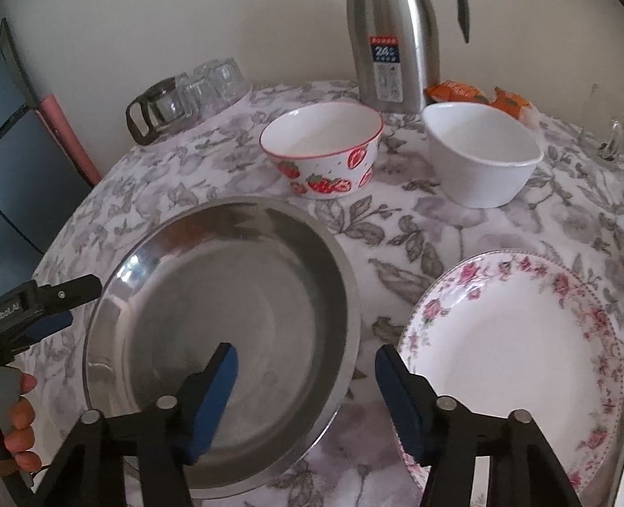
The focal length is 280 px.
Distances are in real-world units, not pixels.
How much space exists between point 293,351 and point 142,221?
270 mm

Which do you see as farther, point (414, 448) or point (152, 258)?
point (152, 258)

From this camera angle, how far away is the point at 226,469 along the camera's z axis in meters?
0.121

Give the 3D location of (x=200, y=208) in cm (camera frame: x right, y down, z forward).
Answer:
(-10.2, -4.2, 23.8)

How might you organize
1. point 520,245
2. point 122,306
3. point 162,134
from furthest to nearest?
1. point 162,134
2. point 122,306
3. point 520,245

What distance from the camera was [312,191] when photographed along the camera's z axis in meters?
0.245

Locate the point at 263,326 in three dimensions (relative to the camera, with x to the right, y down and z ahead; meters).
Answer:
(-0.035, 0.053, 0.194)

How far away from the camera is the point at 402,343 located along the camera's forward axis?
0.140 metres

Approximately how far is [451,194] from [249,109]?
39.3cm

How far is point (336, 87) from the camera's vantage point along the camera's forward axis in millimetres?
444

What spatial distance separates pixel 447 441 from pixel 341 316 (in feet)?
0.357

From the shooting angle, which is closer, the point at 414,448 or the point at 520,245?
the point at 414,448

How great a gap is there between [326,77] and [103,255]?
0.514 m

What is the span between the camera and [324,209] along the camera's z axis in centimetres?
25.3

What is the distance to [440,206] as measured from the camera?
23.0cm

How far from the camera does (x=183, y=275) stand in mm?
240

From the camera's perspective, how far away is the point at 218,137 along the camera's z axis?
407mm
